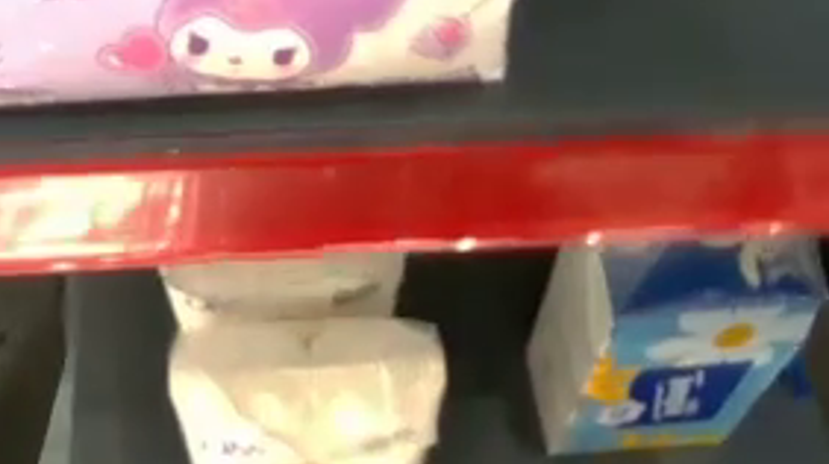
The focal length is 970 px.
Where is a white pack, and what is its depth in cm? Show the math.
Location: (307, 403)
Edge pixels: (184, 426), (437, 419)
Apparent size = √((437 - 184)² + (426 - 419)²) = 253 px
Actual size ≈ 15.5 cm
Distance = focal length × actual size / apparent size = 970 × 15.5 / 253 = 59.4 cm
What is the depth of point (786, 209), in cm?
35.0
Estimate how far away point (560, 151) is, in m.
0.33
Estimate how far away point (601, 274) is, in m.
0.58
